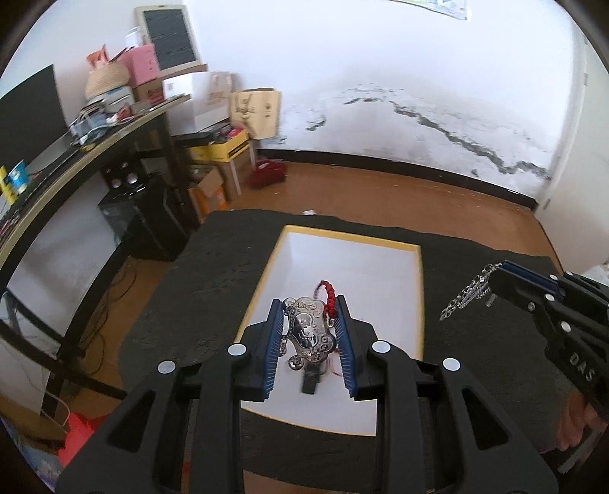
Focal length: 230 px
(1) Tell which is farther away: the spot at <219, 102> or the spot at <408, 244>.
A: the spot at <219, 102>
B: the spot at <408, 244>
Solution: A
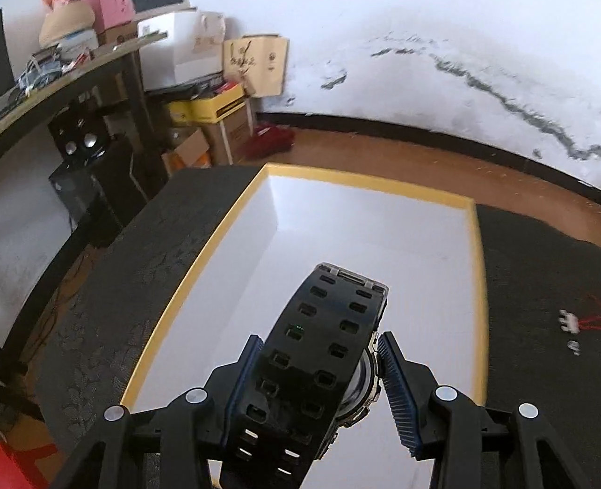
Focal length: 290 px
(2) Tell which is farther away: the spot at <192, 381> or the spot at <155, 172>.
A: the spot at <192, 381>
B: the spot at <155, 172>
Solution: B
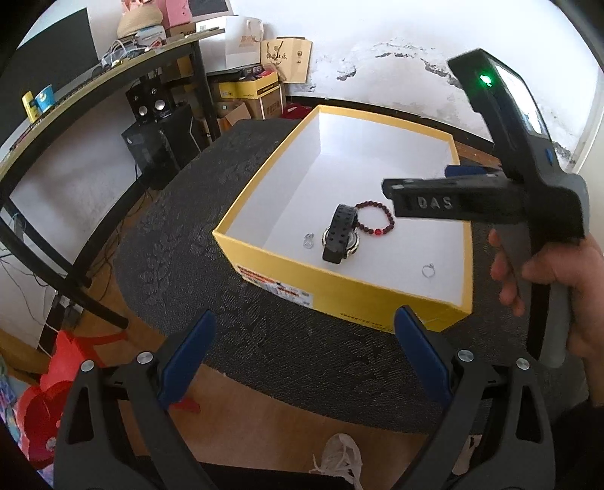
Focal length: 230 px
(3) Tell which is farther away: the spot at <427, 383> or the spot at <213, 356>.
A: the spot at <427, 383>
B: the spot at <213, 356>
Solution: B
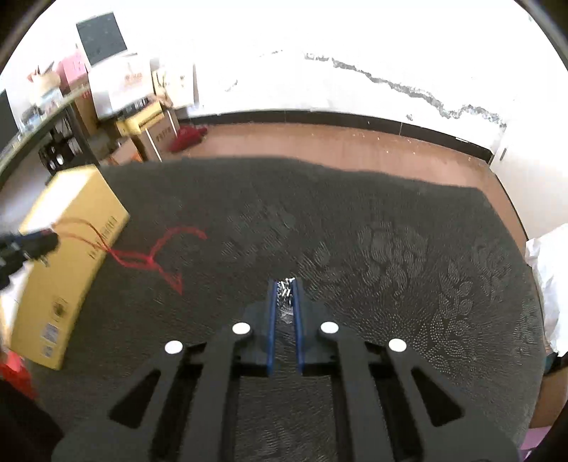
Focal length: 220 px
(4) Tell which is farther away: the spot at <200, 117> or the spot at <99, 221>.
A: the spot at <99, 221>
B: the spot at <200, 117>
Solution: B
